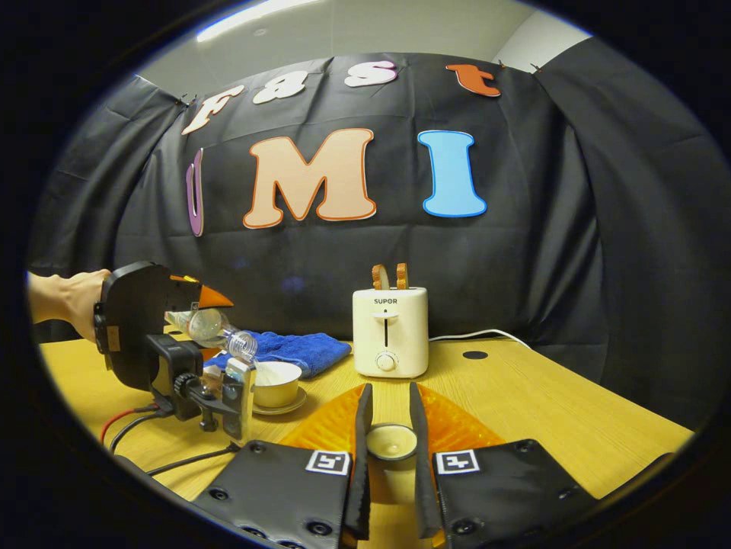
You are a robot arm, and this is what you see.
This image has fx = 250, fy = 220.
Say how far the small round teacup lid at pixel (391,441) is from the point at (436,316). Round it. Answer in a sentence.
The distance of the small round teacup lid at pixel (391,441) from the point at (436,316) is about 53 centimetres.
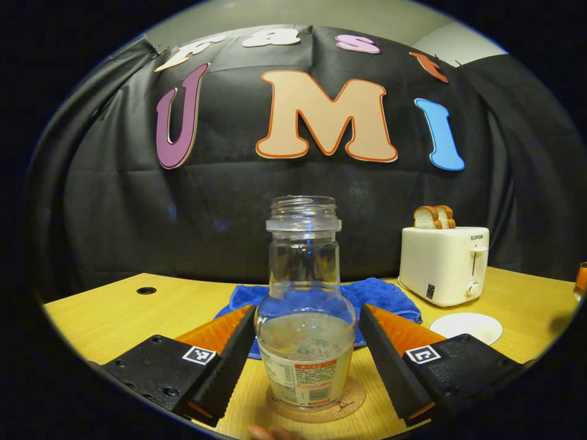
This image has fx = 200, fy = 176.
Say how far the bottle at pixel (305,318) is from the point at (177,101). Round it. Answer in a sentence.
The distance of the bottle at pixel (305,318) from the point at (177,101) is about 74 centimetres.
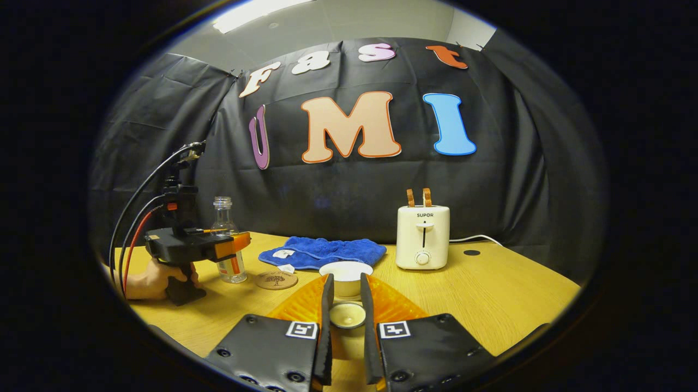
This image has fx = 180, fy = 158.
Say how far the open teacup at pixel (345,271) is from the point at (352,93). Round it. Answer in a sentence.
The distance of the open teacup at pixel (345,271) from the point at (352,93) is about 72 centimetres.
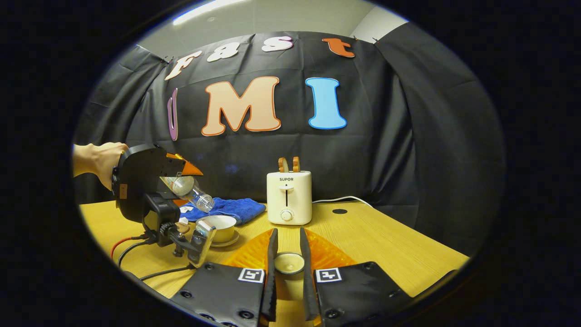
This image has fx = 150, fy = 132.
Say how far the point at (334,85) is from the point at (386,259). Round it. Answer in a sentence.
The distance of the point at (334,85) from the point at (386,259) is about 75 centimetres.
